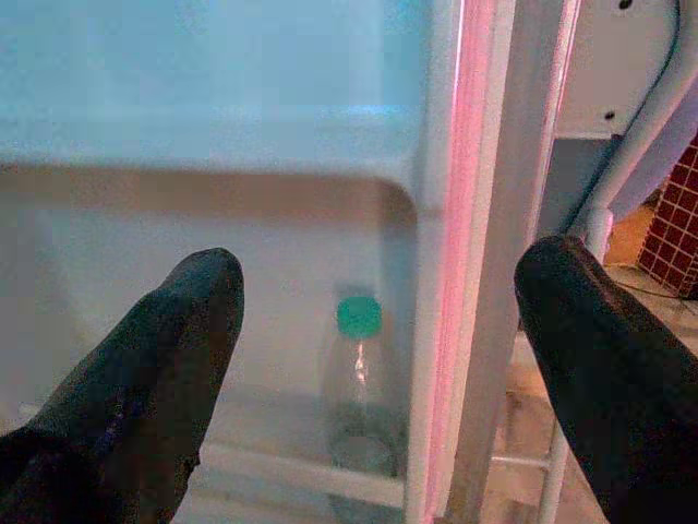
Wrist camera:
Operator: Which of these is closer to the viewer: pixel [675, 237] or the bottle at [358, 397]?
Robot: The bottle at [358, 397]
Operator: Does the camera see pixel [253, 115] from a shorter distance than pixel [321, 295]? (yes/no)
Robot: Yes
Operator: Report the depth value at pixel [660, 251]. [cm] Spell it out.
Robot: One hundred seventeen centimetres
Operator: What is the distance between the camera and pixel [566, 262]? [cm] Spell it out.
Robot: Nine centimetres
